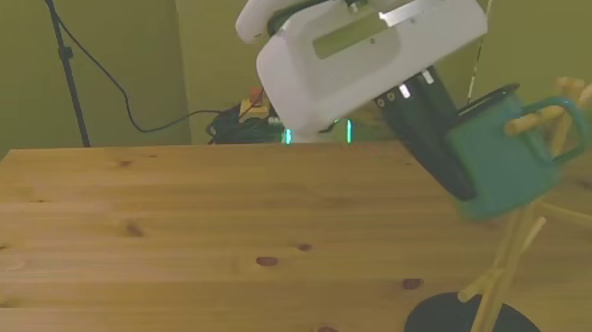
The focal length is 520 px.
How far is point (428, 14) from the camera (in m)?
0.395
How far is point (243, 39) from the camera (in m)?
0.383
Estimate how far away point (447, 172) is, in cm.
38.2
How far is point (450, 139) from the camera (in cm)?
38.3
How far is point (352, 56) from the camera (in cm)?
35.9
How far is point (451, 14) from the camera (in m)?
0.404
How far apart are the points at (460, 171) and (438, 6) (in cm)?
12.9
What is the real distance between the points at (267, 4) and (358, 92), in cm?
8.4
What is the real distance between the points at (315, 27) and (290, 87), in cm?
5.0
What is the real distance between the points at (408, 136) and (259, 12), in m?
0.142
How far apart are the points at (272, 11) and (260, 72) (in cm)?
4.2
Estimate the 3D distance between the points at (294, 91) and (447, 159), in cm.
12.8
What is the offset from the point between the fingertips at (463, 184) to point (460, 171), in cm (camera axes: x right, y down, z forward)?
-0.7, -1.0, -1.2
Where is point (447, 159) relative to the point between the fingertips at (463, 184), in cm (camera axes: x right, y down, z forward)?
-1.7, -1.8, -1.4
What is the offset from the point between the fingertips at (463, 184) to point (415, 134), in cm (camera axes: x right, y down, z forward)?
-3.9, -3.7, -0.9
